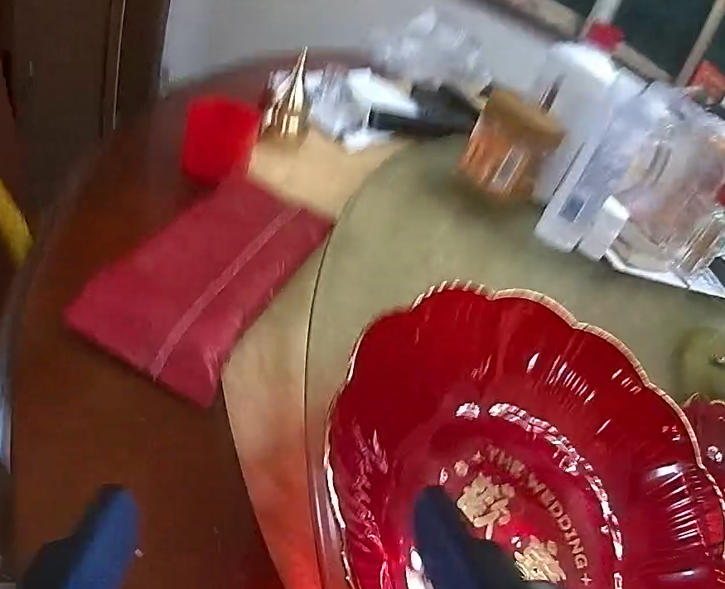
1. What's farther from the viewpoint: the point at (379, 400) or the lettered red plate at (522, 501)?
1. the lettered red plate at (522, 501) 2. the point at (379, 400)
1
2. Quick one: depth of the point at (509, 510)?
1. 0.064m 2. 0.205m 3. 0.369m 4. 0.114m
2
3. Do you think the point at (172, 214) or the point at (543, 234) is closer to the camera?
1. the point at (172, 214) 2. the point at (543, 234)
1
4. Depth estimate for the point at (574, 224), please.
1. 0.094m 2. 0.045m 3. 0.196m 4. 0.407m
4
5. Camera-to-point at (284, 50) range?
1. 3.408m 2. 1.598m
2
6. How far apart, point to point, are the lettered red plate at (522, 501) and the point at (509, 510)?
0.010m
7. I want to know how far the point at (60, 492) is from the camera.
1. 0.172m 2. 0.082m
1
